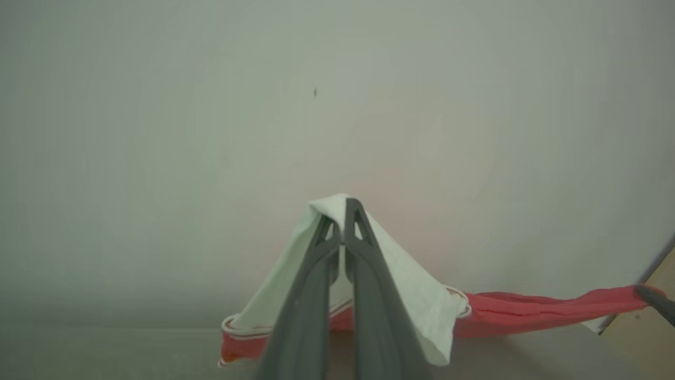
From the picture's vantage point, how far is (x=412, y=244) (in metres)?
0.434

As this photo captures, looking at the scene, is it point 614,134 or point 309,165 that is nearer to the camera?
point 309,165

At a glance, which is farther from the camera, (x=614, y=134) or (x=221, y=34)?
(x=614, y=134)

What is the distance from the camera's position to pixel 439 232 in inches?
17.55

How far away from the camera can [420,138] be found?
14.73 inches

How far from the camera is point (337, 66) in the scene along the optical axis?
1.011 ft

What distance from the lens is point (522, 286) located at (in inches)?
22.87

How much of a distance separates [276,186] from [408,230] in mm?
229

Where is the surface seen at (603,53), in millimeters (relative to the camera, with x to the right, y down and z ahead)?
(468, -230, 425)

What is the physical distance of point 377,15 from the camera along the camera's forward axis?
0.304m

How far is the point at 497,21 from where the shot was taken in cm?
35.7

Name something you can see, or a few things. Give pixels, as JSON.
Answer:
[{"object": "garment", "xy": [416, 296]}]

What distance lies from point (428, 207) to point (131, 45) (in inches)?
17.00

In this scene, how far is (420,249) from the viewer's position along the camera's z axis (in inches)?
17.53

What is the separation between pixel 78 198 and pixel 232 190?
6.43 inches

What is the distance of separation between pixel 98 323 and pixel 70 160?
0.222 meters

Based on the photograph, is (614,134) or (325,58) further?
(614,134)

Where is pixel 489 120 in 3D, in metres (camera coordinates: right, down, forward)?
(0.240, -0.099, 0.403)
